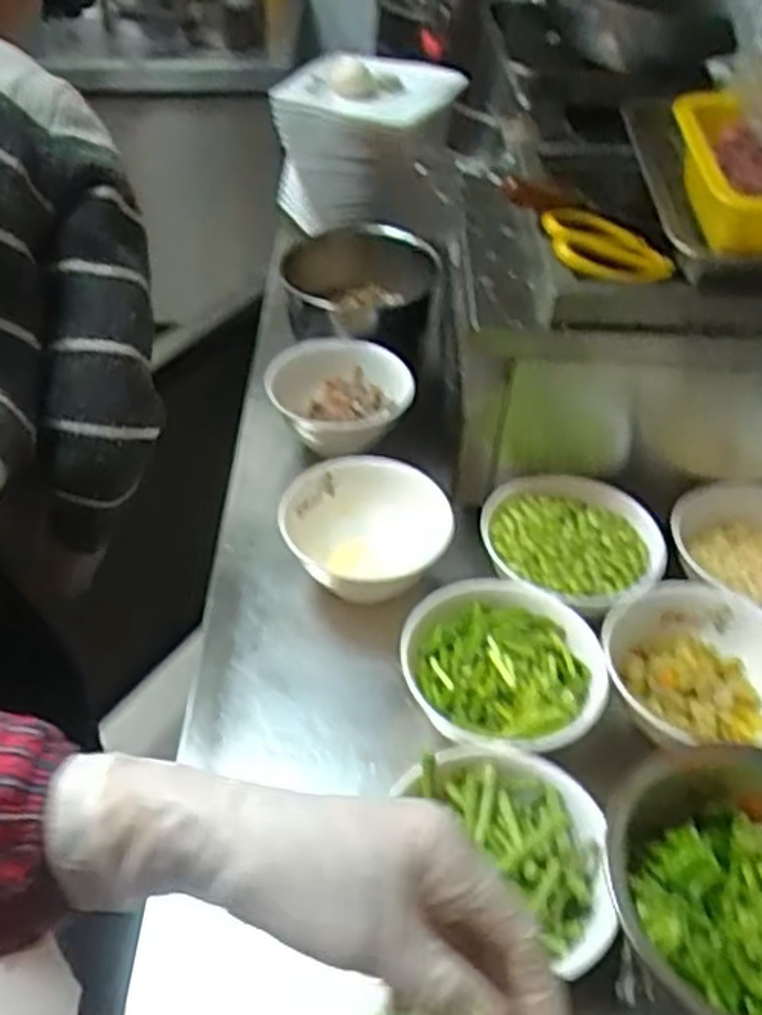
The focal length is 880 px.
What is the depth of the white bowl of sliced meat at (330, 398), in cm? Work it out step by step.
Edges: (262, 386), (416, 386)
True size ≈ 16.0 cm
Size in pixels = 416 − 262 = 154 px
Distance from the camera = focal length × true size ÷ size in pixels = 880 × 16.0 ÷ 154 = 91.4 cm
